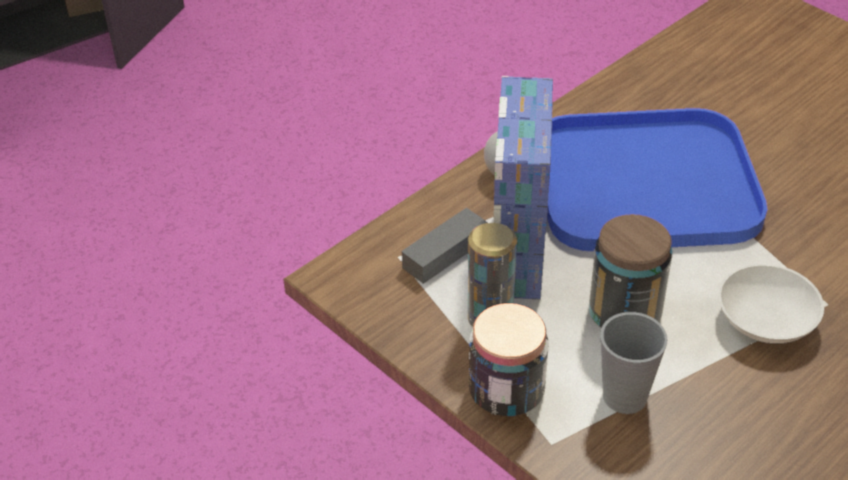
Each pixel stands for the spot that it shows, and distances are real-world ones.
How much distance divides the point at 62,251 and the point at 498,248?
160.4 cm

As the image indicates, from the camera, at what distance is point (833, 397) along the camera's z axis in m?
1.390

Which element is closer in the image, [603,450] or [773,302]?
[603,450]

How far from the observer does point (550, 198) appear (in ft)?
5.332

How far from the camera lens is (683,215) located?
1599 millimetres

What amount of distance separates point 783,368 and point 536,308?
287 mm

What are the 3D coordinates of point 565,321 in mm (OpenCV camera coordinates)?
(165, 95, 1476)

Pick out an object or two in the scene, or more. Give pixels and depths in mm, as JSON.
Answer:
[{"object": "cup", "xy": [628, 375], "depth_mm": 1322}, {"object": "tray", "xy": [653, 176], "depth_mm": 1653}]

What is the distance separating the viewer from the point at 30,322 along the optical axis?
8.469ft

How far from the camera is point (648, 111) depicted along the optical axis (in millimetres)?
1720

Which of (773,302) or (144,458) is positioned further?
(144,458)

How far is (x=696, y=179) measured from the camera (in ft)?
5.405

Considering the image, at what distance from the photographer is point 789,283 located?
1.489 metres

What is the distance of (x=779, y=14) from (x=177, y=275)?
1.363 m

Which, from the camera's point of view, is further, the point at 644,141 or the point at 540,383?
the point at 644,141

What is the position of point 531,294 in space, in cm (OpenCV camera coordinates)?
(12.7, 6.4, 149.6)

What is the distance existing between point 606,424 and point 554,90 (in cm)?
183.6

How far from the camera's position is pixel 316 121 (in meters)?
3.037
